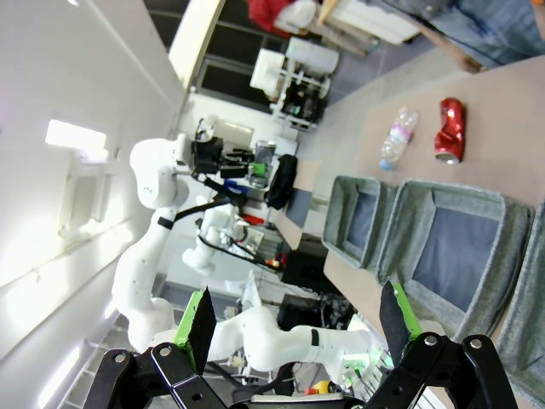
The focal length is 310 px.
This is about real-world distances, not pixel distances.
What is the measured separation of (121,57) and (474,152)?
10.084 feet

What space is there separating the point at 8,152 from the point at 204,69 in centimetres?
370.0

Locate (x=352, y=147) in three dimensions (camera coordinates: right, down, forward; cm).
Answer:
(89.4, -69.8, 329.5)

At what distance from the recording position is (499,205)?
39.7 cm

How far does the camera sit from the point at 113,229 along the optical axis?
3.257 m

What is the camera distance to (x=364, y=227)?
0.861m

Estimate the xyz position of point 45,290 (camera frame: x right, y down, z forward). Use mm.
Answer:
(-1779, 623, 1965)

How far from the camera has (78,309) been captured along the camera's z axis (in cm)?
265.0

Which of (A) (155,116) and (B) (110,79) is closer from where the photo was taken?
(B) (110,79)

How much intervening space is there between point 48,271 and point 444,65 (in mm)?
3408

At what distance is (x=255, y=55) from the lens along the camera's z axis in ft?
14.663

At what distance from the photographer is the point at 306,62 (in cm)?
392.3

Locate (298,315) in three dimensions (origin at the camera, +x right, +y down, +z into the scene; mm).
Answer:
(264, 994, 2892)

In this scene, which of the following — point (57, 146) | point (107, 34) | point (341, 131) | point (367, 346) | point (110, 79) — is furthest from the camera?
point (341, 131)

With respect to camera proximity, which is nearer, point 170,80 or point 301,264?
point 301,264

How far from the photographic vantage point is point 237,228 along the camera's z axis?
2.076 m

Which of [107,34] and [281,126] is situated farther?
[281,126]

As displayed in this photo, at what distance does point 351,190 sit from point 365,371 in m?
0.566

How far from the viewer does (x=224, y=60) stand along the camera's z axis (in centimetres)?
448.0

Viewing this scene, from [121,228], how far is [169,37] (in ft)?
9.022

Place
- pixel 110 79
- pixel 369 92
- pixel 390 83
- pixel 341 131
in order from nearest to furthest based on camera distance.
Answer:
1. pixel 110 79
2. pixel 390 83
3. pixel 369 92
4. pixel 341 131

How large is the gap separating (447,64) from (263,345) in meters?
2.223

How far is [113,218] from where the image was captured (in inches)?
128.90
